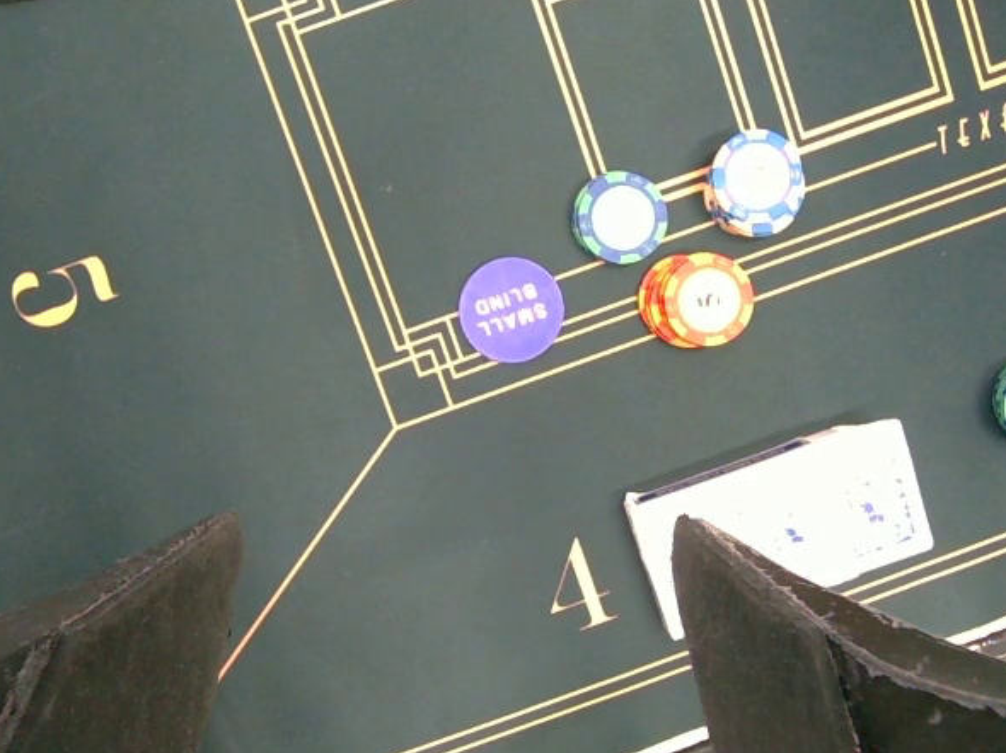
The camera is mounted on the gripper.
Question: In image pixels, stepping by dx = x of the teal-edged chip @ [618, 218] minus x of the blue-backed playing cards @ [785, 515] moves you which way, left or right?
(A) left
(B) right
Answer: A

Question: From the camera's view, which side of the dark-blue small-blind button @ [510, 307] should I push, right or left, to slide it toward the blue-backed playing cards @ [785, 515]?
(A) left
(B) right
Answer: A

Question: Scanning the photo bottom row first and moving up, which gets encountered earlier, the dark-blue small-blind button @ [510, 307] or the blue-backed playing cards @ [785, 515]?
(A) the dark-blue small-blind button
(B) the blue-backed playing cards
Answer: B

